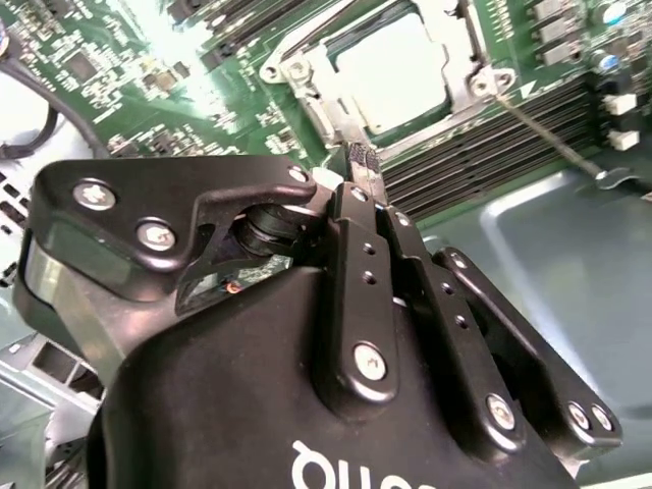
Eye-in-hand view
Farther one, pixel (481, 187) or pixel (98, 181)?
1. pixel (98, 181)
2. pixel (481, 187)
2.
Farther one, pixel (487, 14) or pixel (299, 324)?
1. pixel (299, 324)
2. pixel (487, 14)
2.
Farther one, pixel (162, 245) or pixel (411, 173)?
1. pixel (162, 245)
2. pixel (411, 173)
2.
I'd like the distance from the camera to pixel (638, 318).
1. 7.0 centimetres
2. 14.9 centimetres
2.
